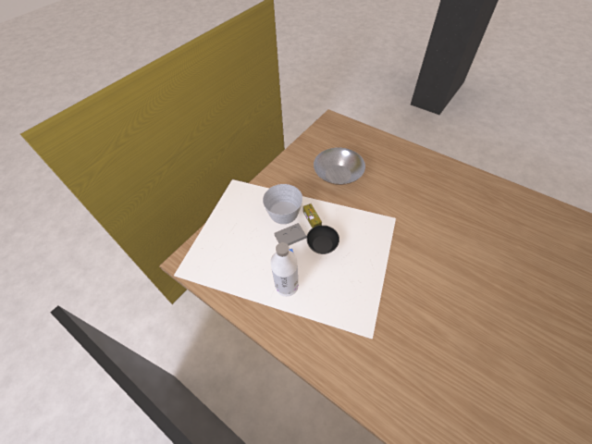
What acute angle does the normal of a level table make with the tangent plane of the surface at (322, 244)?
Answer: ~90 deg
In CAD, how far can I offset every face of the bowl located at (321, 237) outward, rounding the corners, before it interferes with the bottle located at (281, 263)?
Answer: ~8.5 centimeters
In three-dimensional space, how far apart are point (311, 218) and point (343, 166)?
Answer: ~27.9 centimeters
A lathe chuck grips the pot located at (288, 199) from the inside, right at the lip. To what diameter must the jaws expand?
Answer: ~11.8 centimeters
